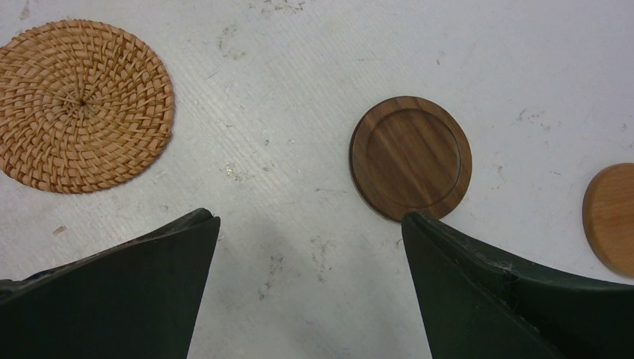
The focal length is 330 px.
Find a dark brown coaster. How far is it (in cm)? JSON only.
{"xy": [412, 157], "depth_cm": 22.3}
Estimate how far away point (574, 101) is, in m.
0.26
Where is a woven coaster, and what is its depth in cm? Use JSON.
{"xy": [82, 105], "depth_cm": 19.1}
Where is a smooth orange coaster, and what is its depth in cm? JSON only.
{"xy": [614, 217], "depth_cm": 24.6}
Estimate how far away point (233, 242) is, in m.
0.20
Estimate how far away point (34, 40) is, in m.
0.19
